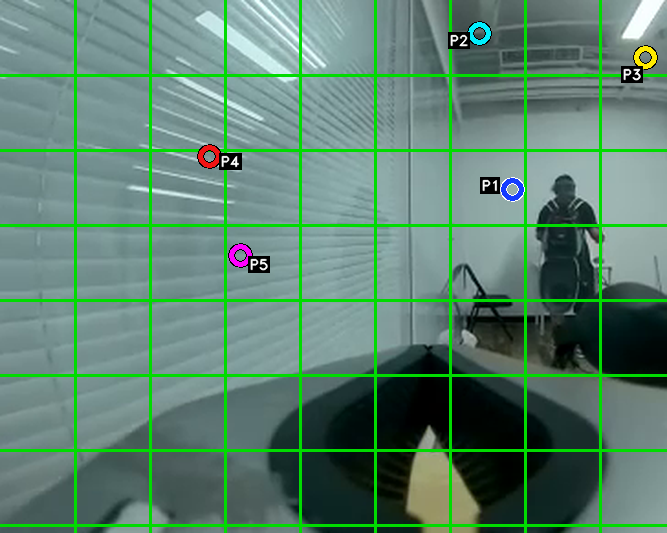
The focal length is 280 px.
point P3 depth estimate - 4.1 feet.
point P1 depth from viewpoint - 8.9 feet.
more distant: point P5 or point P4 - Point P5.
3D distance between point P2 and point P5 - 10.8 feet.
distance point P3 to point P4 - 14.6 feet.
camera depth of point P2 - 6.5 feet.
